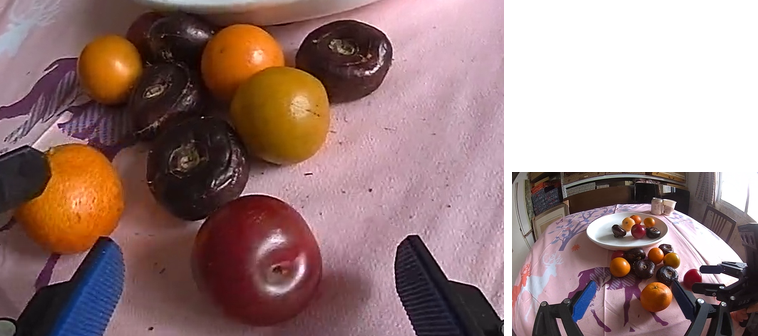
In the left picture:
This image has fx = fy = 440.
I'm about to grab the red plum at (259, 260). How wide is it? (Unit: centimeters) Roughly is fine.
It measures about 3 centimeters.
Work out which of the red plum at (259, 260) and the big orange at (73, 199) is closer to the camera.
Pretty sure it's the red plum.
